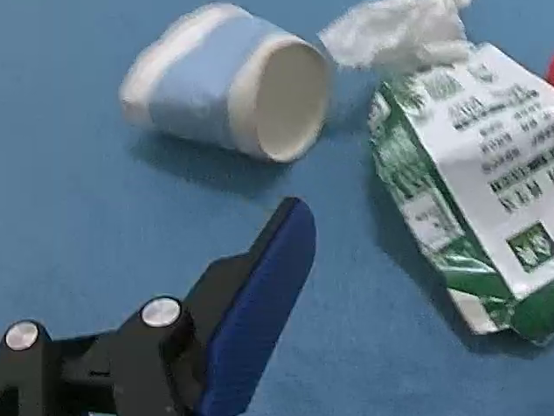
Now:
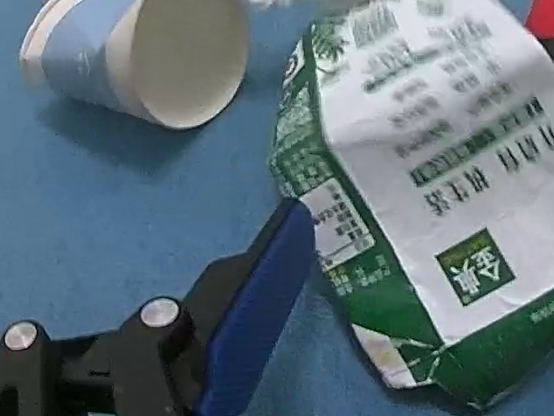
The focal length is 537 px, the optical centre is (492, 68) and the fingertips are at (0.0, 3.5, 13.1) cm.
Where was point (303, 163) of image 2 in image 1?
[413, 176]
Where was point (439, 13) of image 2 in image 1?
[492, 80]
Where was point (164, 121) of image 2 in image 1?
[272, 155]
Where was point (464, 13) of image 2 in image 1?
[514, 81]
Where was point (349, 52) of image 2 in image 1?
[429, 104]
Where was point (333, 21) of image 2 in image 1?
[404, 81]
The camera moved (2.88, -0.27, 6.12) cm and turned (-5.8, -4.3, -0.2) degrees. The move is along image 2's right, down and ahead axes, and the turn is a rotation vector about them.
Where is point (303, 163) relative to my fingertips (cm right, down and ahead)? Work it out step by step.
In image 1: (413, 176)
Lens distortion: significant, but it mostly cancels in the depth
Corrected for the turn = (413, 176) rotated by (5.8, 4.3, 0.2) degrees = (454, 120)
Parallax in x = 454 - 303 = 151 px
Pixels from centre = 454 - 492 = -38 px
Depth = (focal length * move right - pixels from centre * move ahead) / parallax = (537 * 2.88 - (-38) * 6.12) / 151 = (1546.56 - (-232.56)) / 151 = 1779.12 / 151 = 11.8 cm
Right of the camera ~ -4.4 cm
Down from the camera ~ 2.2 cm
From the fingertips = (right, down, depth) - fingertips = (-4.4, 2.2, 11.8) - (0.0, 3.5, 13.1) = (-4.4, -1.3, -1.3) cm
Would closing now pinch that exact spot? maybe
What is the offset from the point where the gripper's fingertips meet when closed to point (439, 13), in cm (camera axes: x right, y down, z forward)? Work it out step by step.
In image 1: (492, 80)
Lens distortion: small
Corrected for the turn = (492, 80) rotated by (5.8, 4.3, 0.2) degrees = (533, 26)
Parallax in x = 533 - 439 = 94 px
Pixels from centre = 533 - 492 = 41 px
Depth = (focal length * move right - pixels from centre * move ahead) / parallax = (537 * 2.88 - 41 * 6.12) / 94 = (1546.56 - 250.92) / 94 = 1295.64 / 94 = 13.8 cm
Right of the camera = (x - centre x) * depth / focal length = (439 - 492) * 13.8 / 537 = -1.4 cm
Down from the camera = (y - centre y) * depth / focal length = (13 - 68) * 13.8 / 537 = -1.4 cm
From the fingertips = (right, down, depth) - fingertips = (-1.4, -1.4, 13.8) - (0.0, 3.5, 13.1) = (-1.4, -4.9, 0.7) cm
Would closing now pinch that exact spot? no
